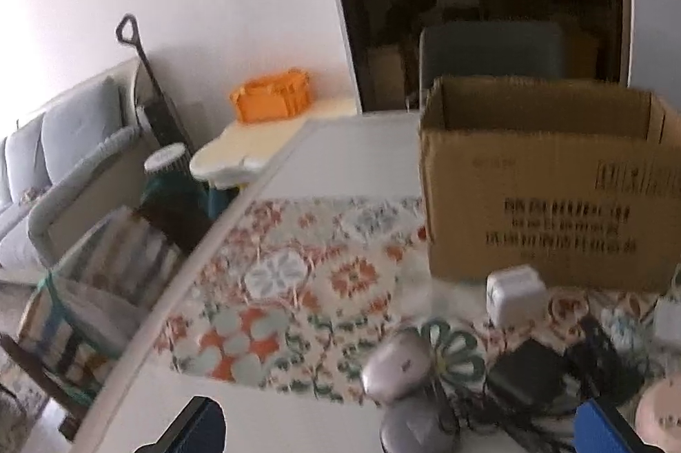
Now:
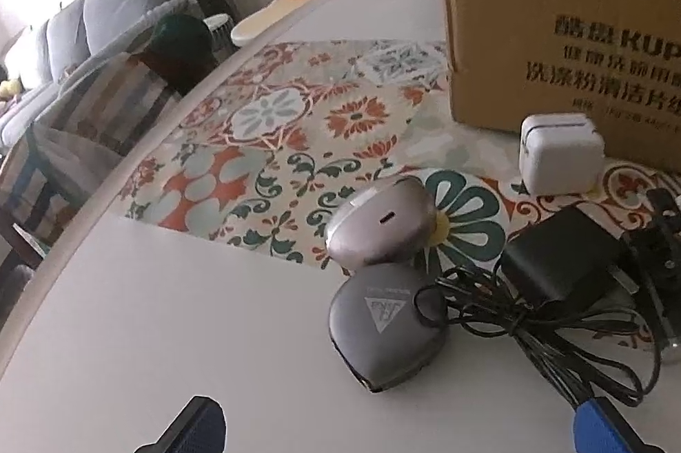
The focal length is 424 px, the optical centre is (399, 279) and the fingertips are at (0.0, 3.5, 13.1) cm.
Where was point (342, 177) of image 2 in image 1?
[356, 331]
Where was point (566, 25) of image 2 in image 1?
[512, 204]
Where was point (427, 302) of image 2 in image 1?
[446, 418]
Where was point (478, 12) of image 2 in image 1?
[448, 202]
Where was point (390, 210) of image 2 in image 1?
[407, 359]
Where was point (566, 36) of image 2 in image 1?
[513, 212]
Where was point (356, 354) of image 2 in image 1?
out of view
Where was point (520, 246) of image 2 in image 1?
[497, 370]
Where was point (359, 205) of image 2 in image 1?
[384, 358]
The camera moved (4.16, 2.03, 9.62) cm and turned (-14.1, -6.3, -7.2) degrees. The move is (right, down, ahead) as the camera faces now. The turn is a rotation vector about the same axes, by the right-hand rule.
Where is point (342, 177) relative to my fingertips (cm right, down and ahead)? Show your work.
Match in image 1: (356, 331)
Lens distortion: small
With the camera's turn undone = (356, 331) rotated by (14.1, 6.3, 7.2) degrees = (403, 223)
Shift in x = 403 - 342 = 61 px
Pixels from centre = 403 - 399 = 4 px
Depth = (focal length × move right - pixels from centre × move ahead) / shift = (424 × 4.16 - 4 × 9.62) / 61 = (1763.84 - 38.48) / 61 = 1725.36 / 61 = 28.3 cm
Right of the camera ≈ -3.9 cm
Down from the camera ≈ -7.0 cm
Offset = (right, down, depth) - fingertips = (-3.9, -7.0, 28.3) - (0.0, 3.5, 13.1) = (-3.9, -10.5, 15.2) cm
Between the fingers? no
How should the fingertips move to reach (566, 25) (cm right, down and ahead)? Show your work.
Match in image 1: (512, 204)
Lens distortion: too large to triangulate
Depth by eye ≈ 18.7 cm
Right of the camera ≈ 9.1 cm
Down from the camera ≈ -13.9 cm
Offset = (right, down, depth) - fingertips = (9.1, -13.9, 18.7) - (0.0, 3.5, 13.1) = (9.1, -17.4, 5.6) cm
Between the fingers? no
